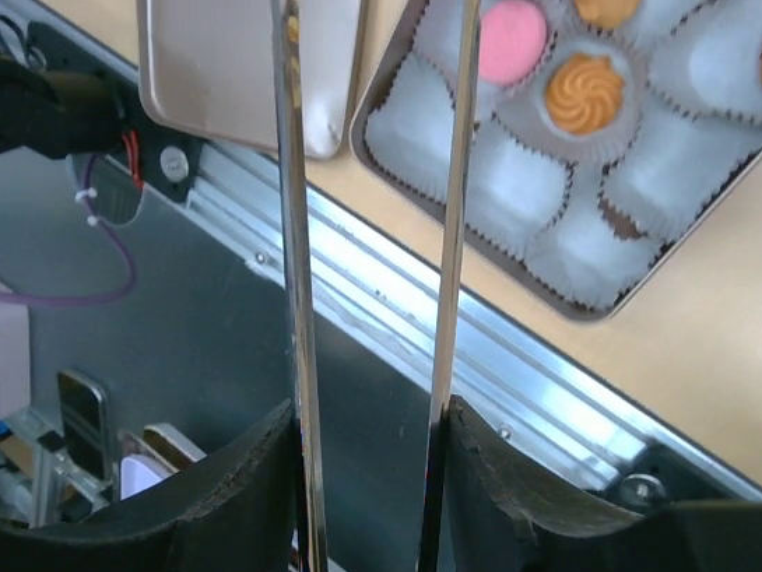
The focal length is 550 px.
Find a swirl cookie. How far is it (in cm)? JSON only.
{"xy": [583, 94], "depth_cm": 29.3}
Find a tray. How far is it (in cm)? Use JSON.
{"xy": [204, 56], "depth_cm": 40.9}
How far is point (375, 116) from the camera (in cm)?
33.1
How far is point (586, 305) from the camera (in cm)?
32.0
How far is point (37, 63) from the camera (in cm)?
48.8
